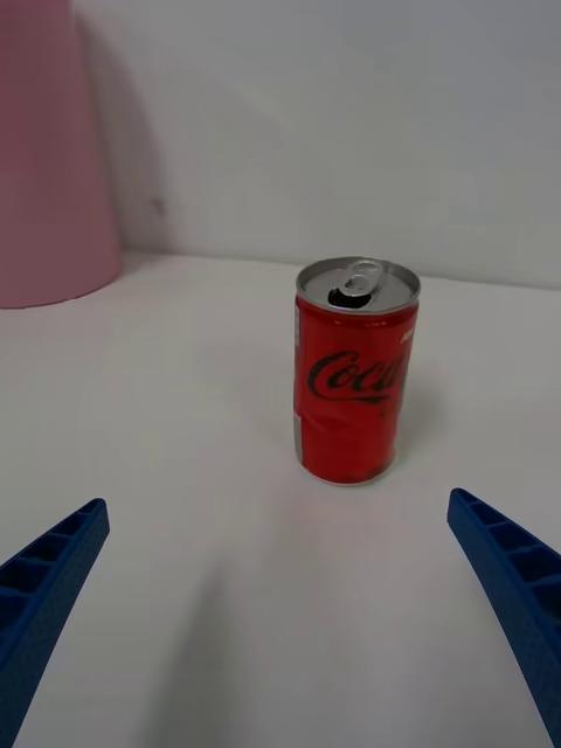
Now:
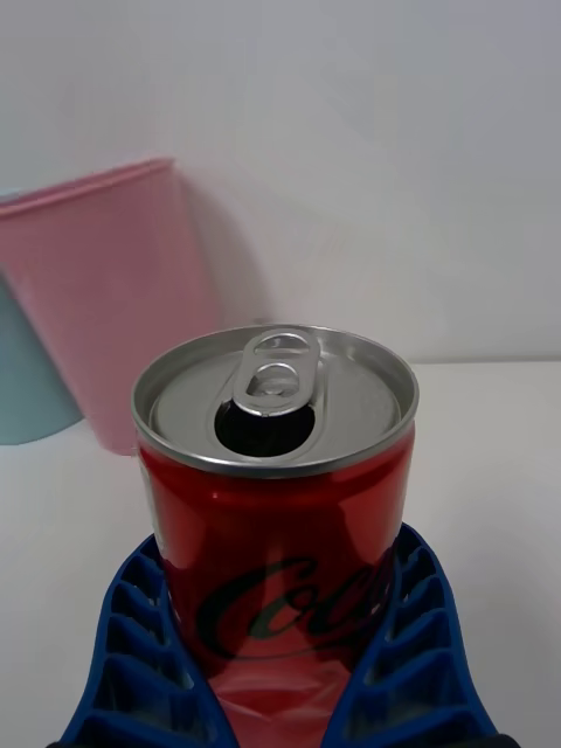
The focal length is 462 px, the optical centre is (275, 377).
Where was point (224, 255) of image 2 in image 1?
[124, 122]
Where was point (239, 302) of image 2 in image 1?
[135, 176]
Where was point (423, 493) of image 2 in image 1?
[267, 354]
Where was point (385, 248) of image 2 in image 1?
[279, 138]
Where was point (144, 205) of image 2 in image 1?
[25, 20]
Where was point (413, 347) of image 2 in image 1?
[296, 247]
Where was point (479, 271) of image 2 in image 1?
[361, 176]
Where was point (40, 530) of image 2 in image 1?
out of view
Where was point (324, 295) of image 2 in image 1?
[218, 180]
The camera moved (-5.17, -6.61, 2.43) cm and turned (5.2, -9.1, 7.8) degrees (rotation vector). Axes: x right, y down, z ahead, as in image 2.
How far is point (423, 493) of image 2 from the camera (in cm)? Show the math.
Same point in image 1: (267, 354)
Lens distortion: small
With the camera's turn undone = (267, 354) rotated by (-5.2, 9.1, -7.8) degrees = (340, 392)
Shift in y = 392 - 493 = -101 px
Pixels from centre = 392 - 377 = 15 px
Depth = (focal length × move down - pixels from centre × move ahead) / shift = (462 × (-6.61) - 15 × 2.43) / (-101) = (-3053.82 - 36.45) / (-101) = -3090.27 / (-101) = 30.6 cm
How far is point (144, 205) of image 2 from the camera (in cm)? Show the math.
Same point in image 1: (25, 20)
Lens distortion: too large to triangulate
Depth ≈ 32.7 cm
